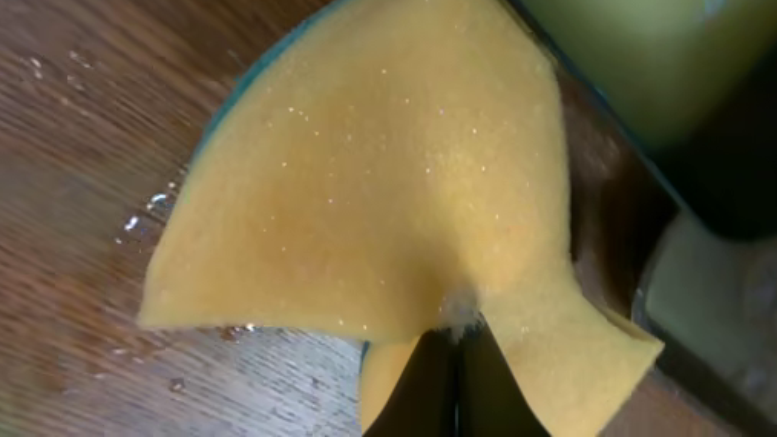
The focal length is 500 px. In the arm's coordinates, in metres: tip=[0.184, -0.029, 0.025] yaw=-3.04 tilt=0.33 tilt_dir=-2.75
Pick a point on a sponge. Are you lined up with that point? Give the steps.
Sponge: pixel (373, 206)
Where the gripper would land: (420, 263)
Gap right in the picture ≈ -0.011 m
Gap up in the picture ≈ 0.015 m
Picture right, in the arm's axes = (cos(yaw), sin(yaw)) = (cos(-3.04), sin(-3.04)) = (-0.995, -0.101)
Picture up, in the arm's axes = (-sin(yaw), cos(yaw)) = (0.101, -0.995)
Move = gap right × picture right + gap up × picture up = -0.011 × (-0.995, -0.101) + 0.015 × (0.101, -0.995) = (0.012, -0.014) m
New position = tip + move = (0.184, -0.029) + (0.012, -0.014) = (0.196, -0.043) m
Length of the move = √(0.012² + (-0.014)²) = 0.018 m
Lined up (within 0.02 m)? 0.018 < 0.02, so yes
